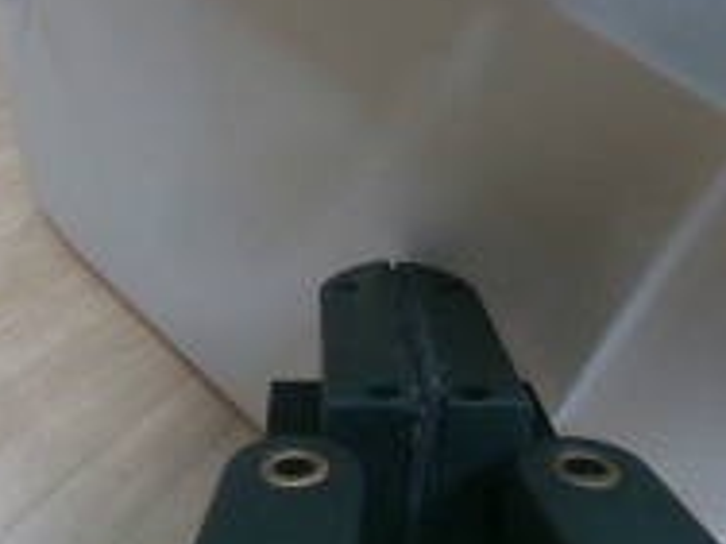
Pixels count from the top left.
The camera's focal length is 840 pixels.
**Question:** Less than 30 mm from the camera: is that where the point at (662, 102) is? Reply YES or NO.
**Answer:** NO

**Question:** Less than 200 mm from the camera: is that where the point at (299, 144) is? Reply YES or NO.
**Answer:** YES

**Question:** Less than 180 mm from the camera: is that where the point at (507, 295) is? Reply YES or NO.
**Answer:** YES

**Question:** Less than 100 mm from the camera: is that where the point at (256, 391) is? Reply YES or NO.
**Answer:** NO

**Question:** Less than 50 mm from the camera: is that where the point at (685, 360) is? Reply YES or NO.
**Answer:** NO

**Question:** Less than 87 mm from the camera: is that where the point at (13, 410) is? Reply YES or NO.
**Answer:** NO

